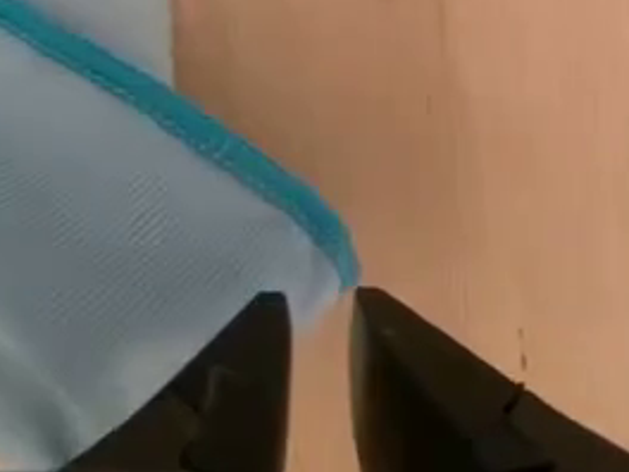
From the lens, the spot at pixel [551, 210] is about 0.18 m away.
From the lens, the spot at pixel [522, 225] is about 0.18 m away.
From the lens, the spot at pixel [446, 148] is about 0.17 m away.
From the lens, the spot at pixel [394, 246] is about 0.18 m away.
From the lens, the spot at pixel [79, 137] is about 0.15 m away.
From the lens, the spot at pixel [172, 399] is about 0.07 m away.
